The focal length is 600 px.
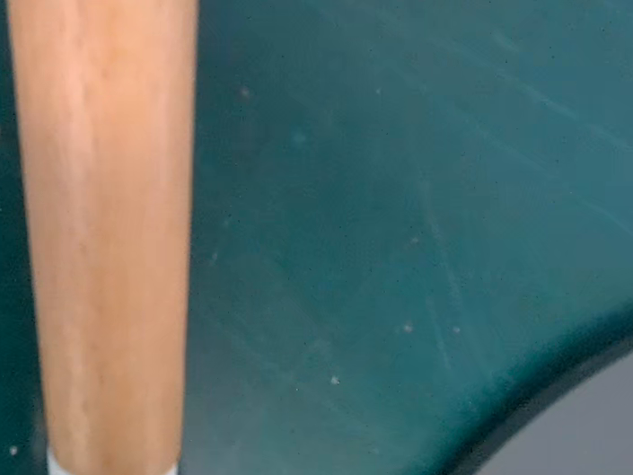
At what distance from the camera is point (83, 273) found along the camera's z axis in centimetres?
5.6

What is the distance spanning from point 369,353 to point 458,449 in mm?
27

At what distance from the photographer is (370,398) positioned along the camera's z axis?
105 mm

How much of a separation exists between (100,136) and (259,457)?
0.063m

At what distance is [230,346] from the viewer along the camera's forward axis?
9.0 cm

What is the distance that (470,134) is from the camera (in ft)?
0.319

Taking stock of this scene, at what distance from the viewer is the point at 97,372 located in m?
0.061

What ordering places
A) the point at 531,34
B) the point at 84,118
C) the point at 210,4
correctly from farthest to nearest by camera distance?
the point at 531,34
the point at 210,4
the point at 84,118

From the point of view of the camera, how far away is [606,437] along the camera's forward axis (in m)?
0.127

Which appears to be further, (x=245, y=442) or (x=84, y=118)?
(x=245, y=442)

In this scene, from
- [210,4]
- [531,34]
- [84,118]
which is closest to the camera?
[84,118]

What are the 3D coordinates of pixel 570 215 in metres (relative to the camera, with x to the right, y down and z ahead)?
(0.036, -0.003, 0.111)

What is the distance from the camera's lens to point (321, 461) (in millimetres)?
105

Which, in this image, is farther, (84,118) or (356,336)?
(356,336)

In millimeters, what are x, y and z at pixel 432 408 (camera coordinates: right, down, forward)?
(17, 26, 112)

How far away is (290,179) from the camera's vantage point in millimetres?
86

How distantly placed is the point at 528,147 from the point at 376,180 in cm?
2.4

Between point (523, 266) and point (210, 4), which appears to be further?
point (523, 266)

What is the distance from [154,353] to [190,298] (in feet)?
0.069

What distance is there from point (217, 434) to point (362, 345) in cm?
2.6

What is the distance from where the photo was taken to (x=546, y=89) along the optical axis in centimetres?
10.1

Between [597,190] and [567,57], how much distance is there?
21 mm

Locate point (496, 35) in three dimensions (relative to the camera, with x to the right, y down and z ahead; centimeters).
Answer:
(2.2, -2.6, 9.4)
